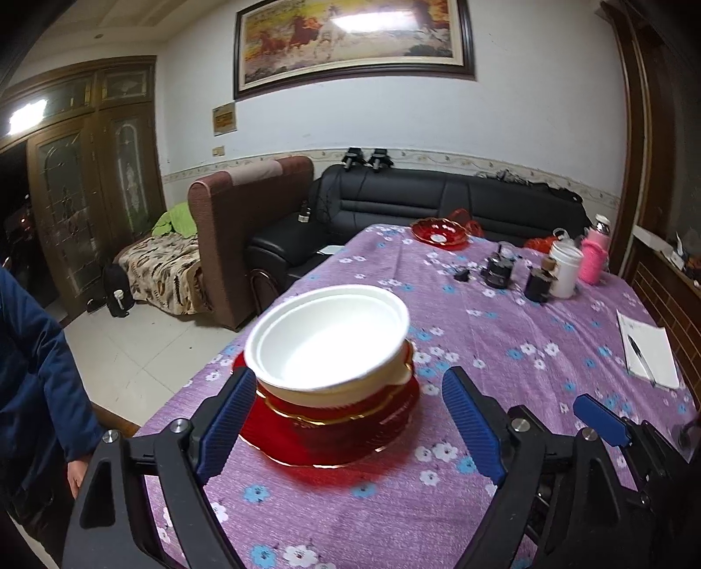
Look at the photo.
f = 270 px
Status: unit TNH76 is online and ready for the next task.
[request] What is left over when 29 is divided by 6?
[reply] Five
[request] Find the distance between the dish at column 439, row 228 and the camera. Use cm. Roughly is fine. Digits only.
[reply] 76
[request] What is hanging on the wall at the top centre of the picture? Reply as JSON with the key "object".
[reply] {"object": "framed painting"}
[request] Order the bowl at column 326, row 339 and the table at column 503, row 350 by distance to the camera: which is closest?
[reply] bowl
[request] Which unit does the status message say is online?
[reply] The unit that is online is TNH76.
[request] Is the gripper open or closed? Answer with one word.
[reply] Open
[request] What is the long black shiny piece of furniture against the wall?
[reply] A sofa
